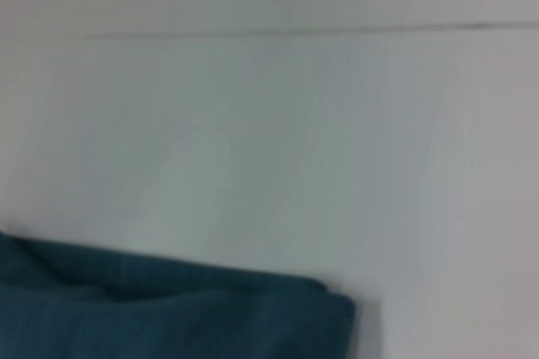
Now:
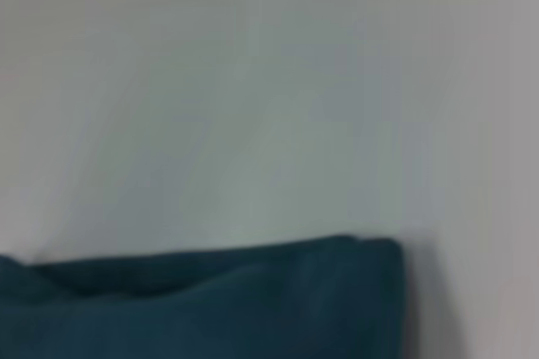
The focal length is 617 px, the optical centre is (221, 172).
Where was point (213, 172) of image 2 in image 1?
[148, 207]
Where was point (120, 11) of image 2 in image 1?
[70, 41]
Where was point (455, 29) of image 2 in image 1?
[365, 99]
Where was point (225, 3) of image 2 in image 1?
[170, 47]
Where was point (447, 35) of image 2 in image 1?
[358, 103]
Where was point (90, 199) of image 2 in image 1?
[31, 223]
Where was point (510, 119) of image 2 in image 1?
[403, 184]
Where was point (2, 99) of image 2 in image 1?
out of view
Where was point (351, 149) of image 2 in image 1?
[271, 198]
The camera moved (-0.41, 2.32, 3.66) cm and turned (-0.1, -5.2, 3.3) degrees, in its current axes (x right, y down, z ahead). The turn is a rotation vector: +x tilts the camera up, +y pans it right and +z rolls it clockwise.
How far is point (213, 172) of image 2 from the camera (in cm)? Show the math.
Same point in image 1: (148, 207)
Lens distortion: small
With the camera's turn undone = (148, 207) rotated by (0.1, 5.2, -3.3) degrees = (206, 208)
Disparity in y = 208 - 172 = 36 px
Pixels from centre = 208 - 172 = 36 px
Depth = (focal length * move down - pixels from centre * move ahead) / disparity = (617 * 2.32 - 36 * 3.66) / 36 = (1431.44 - 131.76) / 36 = 1299.68 / 36 = 36.1 cm
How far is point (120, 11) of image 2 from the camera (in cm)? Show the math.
Same point in image 1: (70, 41)
Lens distortion: small
With the camera's turn undone = (70, 41) rotated by (0.1, 5.2, -3.3) degrees = (121, 49)
Disparity in y = 49 - 11 = 38 px
Pixels from centre = 49 - 172 = -123 px
Depth = (focal length * move down - pixels from centre * move ahead) / disparity = (617 * 2.32 - (-123) * 3.66) / 38 = (1431.44 - (-450.18)) / 38 = 1881.62 / 38 = 49.5 cm
